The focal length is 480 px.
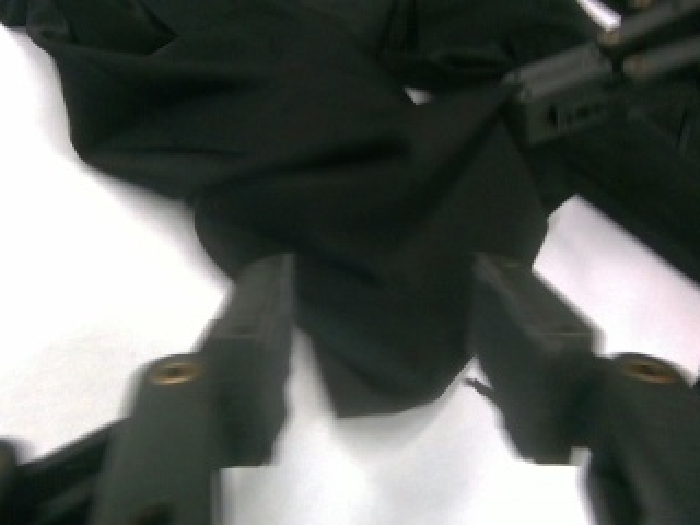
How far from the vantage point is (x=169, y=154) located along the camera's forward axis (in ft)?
0.47

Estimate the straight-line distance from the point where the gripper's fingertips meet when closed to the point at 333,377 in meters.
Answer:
0.04

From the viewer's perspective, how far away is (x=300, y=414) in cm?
14.1

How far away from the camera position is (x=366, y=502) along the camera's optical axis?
0.14m

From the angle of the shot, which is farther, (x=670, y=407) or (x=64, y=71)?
(x=64, y=71)

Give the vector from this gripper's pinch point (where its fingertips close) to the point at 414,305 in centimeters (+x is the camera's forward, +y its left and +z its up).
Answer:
(2.0, -1.1, -0.4)

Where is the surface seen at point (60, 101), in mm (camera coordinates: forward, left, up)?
(169, 105, 58)

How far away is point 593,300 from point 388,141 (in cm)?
13.3

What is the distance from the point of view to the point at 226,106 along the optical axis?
0.15m

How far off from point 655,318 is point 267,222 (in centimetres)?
19.2

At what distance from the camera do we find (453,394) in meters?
0.16

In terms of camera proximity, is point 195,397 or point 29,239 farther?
point 29,239

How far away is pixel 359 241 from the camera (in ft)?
0.44

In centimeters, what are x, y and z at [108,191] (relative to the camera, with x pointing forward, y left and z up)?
(15.7, 8.1, 2.4)

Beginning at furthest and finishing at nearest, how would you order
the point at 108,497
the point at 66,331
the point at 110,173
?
the point at 110,173 > the point at 66,331 > the point at 108,497

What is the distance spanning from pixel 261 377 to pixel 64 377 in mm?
85

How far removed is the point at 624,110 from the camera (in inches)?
6.85

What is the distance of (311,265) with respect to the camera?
136 mm

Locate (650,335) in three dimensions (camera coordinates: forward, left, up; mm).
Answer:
(216, -135, -33)

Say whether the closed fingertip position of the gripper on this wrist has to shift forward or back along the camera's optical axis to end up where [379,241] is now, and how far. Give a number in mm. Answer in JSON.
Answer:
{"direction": "forward", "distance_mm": 23}

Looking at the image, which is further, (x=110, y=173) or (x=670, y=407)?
(x=110, y=173)

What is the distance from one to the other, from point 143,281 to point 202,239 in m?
0.02

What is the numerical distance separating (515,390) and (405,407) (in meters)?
0.08

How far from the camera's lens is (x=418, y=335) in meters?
0.13

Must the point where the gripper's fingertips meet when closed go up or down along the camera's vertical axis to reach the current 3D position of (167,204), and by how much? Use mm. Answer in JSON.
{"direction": "up", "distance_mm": 28}

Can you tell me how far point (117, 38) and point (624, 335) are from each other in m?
0.24

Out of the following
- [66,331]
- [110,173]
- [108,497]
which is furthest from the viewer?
[110,173]
